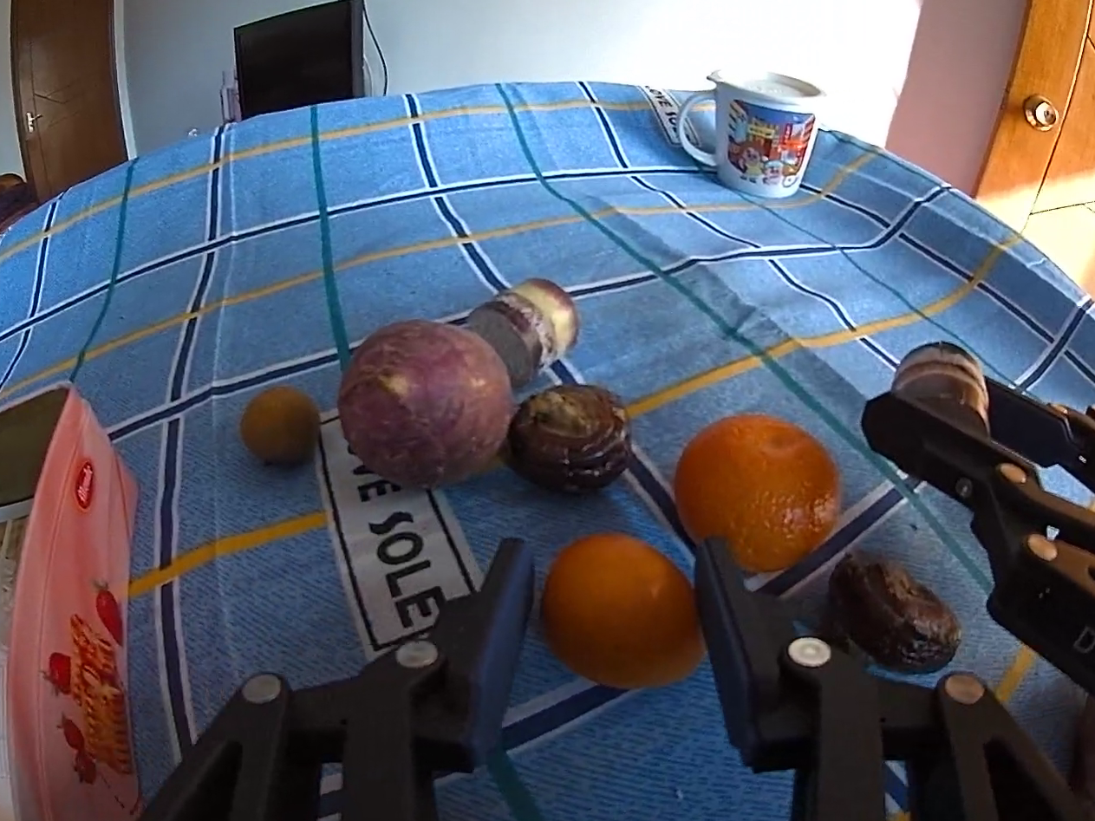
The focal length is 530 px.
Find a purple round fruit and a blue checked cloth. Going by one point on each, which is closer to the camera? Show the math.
Purple round fruit: pixel (426, 403), depth ≈ 12.5 cm
Blue checked cloth: pixel (229, 263), depth ≈ 24.2 cm
Comparison: 12.5 < 24.2
Answer: purple round fruit
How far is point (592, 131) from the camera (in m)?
0.387
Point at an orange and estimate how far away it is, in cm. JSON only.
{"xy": [619, 615], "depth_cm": 10.3}
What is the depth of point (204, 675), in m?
0.095
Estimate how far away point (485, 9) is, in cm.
104.8
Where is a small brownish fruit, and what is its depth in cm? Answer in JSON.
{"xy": [282, 415], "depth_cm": 14.2}
